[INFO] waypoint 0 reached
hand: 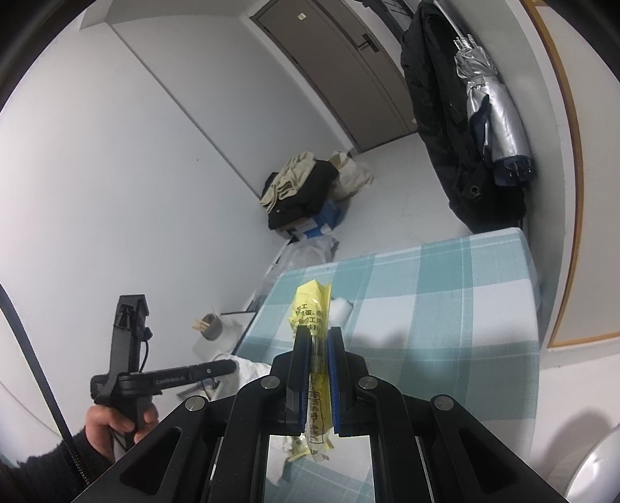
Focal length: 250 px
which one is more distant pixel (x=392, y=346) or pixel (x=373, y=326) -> pixel (x=373, y=326)
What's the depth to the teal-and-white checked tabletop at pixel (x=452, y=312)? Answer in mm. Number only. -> 213
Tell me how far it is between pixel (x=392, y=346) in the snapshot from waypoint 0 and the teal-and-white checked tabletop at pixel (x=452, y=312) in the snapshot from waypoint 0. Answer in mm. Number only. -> 74
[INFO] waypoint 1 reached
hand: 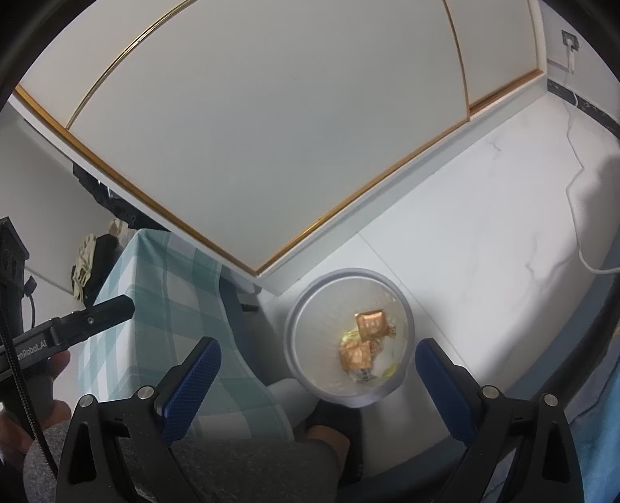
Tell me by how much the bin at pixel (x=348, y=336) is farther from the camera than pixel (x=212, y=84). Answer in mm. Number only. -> 202
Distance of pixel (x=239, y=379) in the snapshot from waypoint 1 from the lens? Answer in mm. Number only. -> 358
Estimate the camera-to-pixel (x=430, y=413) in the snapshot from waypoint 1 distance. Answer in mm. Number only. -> 366
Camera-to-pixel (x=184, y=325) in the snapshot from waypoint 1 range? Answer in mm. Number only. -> 360
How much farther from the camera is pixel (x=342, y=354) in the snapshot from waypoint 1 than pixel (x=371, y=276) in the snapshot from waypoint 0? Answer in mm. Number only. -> 142
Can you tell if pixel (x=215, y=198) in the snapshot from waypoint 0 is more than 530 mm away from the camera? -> yes
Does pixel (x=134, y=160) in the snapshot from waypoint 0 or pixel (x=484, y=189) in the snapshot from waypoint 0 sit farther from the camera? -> pixel (x=134, y=160) in the snapshot from waypoint 0
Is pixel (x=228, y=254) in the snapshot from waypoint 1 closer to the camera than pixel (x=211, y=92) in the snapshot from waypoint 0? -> yes
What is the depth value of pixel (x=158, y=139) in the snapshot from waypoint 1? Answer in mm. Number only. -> 299
